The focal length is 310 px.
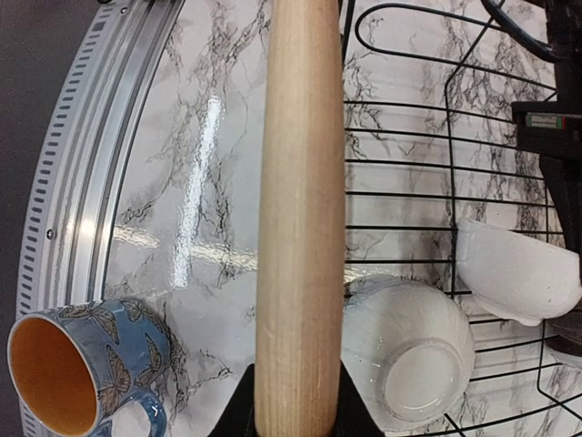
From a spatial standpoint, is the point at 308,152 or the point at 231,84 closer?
the point at 308,152

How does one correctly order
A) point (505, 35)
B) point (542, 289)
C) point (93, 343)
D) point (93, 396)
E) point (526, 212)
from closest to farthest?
1. point (542, 289)
2. point (93, 343)
3. point (93, 396)
4. point (526, 212)
5. point (505, 35)

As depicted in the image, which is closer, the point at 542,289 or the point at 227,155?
the point at 542,289

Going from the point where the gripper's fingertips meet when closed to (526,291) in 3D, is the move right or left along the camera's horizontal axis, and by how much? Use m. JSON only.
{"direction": "right", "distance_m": 0.135}

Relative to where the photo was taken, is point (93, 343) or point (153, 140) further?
point (153, 140)

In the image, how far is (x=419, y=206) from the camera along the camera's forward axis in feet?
0.843

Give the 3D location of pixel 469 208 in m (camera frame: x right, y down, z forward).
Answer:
(0.171, -0.007, 0.255)

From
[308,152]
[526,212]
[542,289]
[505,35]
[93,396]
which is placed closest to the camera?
[308,152]

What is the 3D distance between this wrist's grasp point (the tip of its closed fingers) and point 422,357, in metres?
0.100

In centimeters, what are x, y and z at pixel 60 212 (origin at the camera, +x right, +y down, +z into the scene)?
(-23.2, -0.4, 26.8)

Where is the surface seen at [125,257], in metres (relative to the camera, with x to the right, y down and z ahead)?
(-0.146, 0.037, 0.260)

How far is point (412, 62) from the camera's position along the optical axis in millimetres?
275

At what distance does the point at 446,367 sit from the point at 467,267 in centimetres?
6.4

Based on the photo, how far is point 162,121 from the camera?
0.274m

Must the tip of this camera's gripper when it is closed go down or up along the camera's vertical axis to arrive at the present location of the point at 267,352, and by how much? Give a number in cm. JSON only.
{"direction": "up", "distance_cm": 2.4}

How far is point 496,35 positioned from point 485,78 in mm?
82

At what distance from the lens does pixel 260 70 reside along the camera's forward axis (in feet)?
0.910

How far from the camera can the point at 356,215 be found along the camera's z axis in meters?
0.258

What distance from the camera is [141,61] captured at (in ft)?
0.934

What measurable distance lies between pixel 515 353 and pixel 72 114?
0.534 metres

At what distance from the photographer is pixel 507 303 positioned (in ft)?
0.491

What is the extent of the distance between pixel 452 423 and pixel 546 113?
0.283 m

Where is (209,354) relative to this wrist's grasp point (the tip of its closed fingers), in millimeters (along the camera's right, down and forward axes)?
(-67, 68, 154)

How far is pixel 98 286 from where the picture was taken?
0.845 feet

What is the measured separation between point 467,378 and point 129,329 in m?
0.233

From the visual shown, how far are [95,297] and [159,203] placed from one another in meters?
0.113

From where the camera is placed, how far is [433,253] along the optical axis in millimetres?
252
